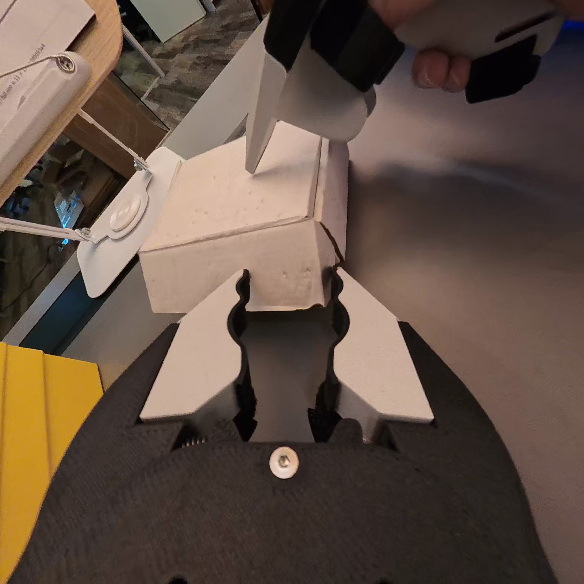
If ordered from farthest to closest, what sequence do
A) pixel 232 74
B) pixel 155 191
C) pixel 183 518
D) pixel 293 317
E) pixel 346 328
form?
pixel 232 74
pixel 155 191
pixel 293 317
pixel 346 328
pixel 183 518

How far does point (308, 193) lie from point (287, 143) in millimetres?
58

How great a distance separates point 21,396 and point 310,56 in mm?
301

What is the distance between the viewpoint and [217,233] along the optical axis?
6.24 inches

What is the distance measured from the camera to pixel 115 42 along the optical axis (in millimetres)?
211

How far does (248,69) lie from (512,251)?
0.421 m

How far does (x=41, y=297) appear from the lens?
0.411m

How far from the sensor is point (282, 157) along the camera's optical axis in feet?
0.549

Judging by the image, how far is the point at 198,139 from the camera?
0.355 meters

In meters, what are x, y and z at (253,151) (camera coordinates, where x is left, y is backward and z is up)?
(0.024, -0.151, 0.087)

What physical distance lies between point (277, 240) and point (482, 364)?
0.417 ft

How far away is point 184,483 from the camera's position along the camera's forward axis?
47mm

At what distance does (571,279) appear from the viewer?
0.123 meters

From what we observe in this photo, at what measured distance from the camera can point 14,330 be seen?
412 millimetres

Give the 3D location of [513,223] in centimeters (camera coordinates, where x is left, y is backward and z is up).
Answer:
(-12.8, -14.2, 4.0)

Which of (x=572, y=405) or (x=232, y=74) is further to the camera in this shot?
(x=232, y=74)

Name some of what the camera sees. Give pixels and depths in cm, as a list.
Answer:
- grey table [458, 284]: 14.4 cm
- shut white mailer box [234, 202]: 16.6 cm

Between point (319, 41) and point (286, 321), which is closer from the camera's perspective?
point (319, 41)
